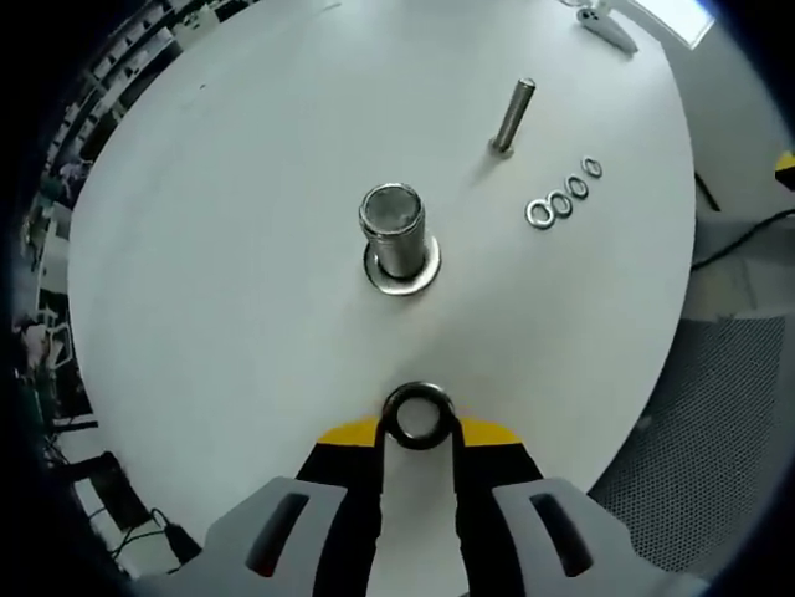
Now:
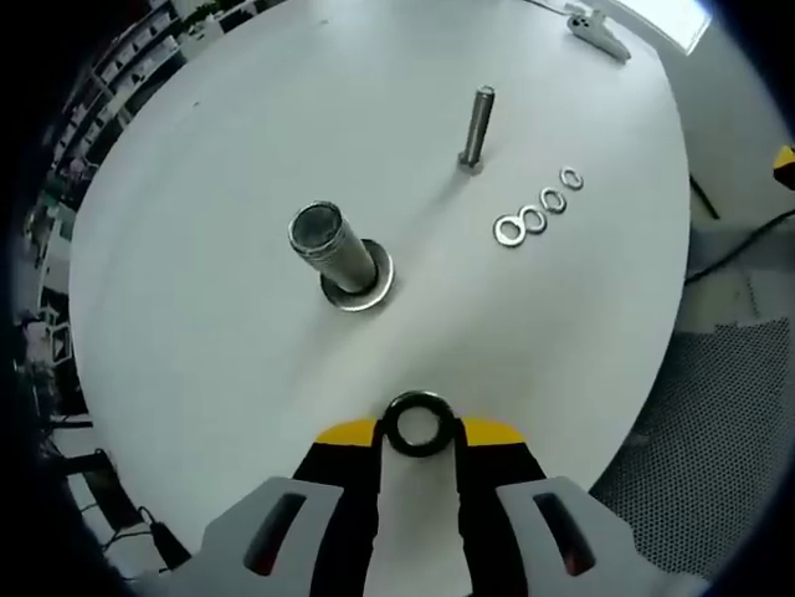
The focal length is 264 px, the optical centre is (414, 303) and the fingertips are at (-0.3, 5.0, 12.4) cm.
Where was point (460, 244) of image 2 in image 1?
[495, 226]
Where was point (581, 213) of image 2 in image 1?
[601, 200]
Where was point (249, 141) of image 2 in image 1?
[264, 128]
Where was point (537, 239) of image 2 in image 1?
[564, 223]
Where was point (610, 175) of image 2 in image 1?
[625, 166]
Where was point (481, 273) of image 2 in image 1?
[516, 255]
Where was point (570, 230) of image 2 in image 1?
[591, 217]
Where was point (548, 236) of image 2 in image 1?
[573, 221]
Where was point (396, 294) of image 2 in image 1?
[438, 277]
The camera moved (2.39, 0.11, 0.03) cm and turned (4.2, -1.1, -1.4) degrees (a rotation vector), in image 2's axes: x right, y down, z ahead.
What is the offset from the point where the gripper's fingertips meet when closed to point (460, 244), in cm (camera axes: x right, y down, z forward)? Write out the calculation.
Match in image 1: (495, 226)
Lens distortion: too large to triangulate
Depth: about 13.8 cm
Right of the camera: about 2.5 cm
Down from the camera: about -3.2 cm
From the fingertips = (right, down, depth) - fingertips = (2.5, -3.2, 13.8) - (-0.3, 5.0, 12.4) = (2.8, -8.2, 1.4) cm
Would the fingertips close on that exact spot? no
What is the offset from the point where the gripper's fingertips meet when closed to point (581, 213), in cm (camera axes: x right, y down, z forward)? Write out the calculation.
Match in image 1: (601, 200)
Lens distortion: too large to triangulate
Depth: about 14.1 cm
Right of the camera: about 11.0 cm
Down from the camera: about -5.9 cm
From the fingertips = (right, down, depth) - fingertips = (11.0, -5.9, 14.1) - (-0.3, 5.0, 12.4) = (11.3, -10.9, 1.7) cm
Would the fingertips close on that exact spot? no
